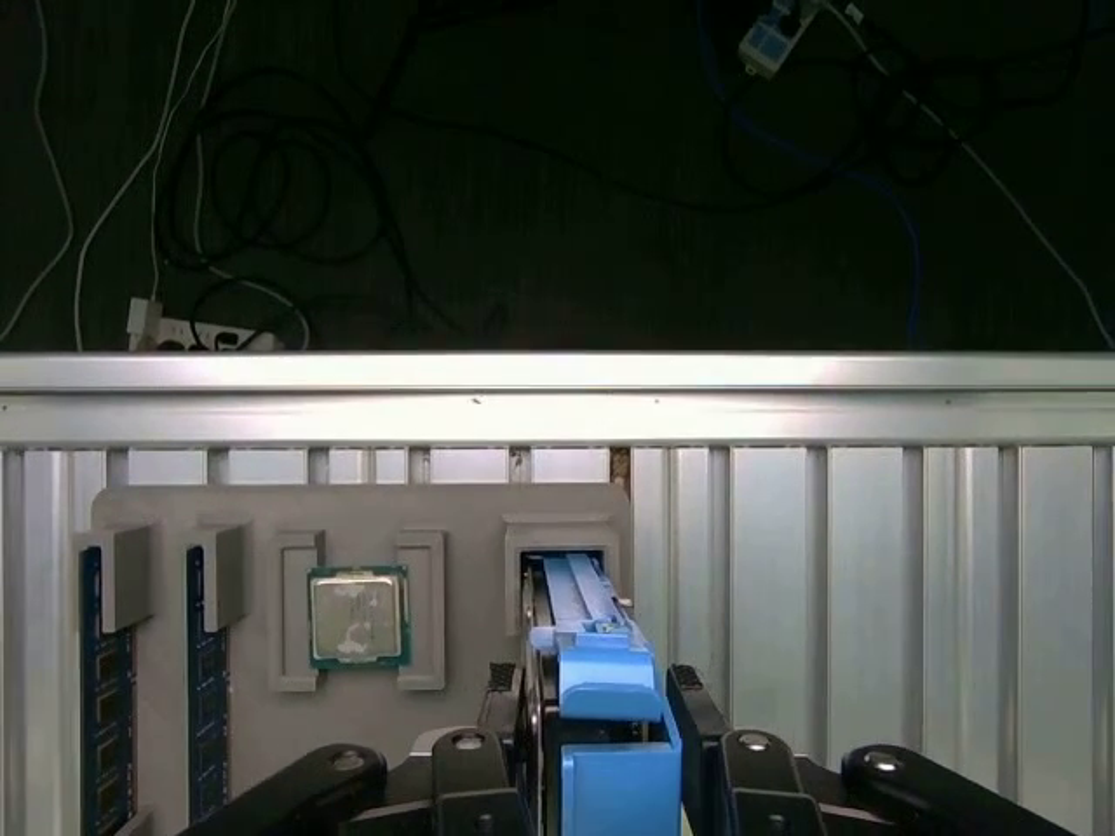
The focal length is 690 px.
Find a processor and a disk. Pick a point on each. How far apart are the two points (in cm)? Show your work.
Processor: at (358, 617), depth ≈ 25.2 cm
Disk: at (575, 594), depth ≈ 18.2 cm
Gap across the image ≈ 8.2 cm
Depth gap = 25.2 - 18.2 = 7.0 cm
Distance = √(gap across the image² + depth gap²) = √(8.2² + 7.0²) = 10.8 cm
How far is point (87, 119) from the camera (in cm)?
111.0
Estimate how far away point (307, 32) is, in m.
1.10
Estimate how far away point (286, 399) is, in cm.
27.2
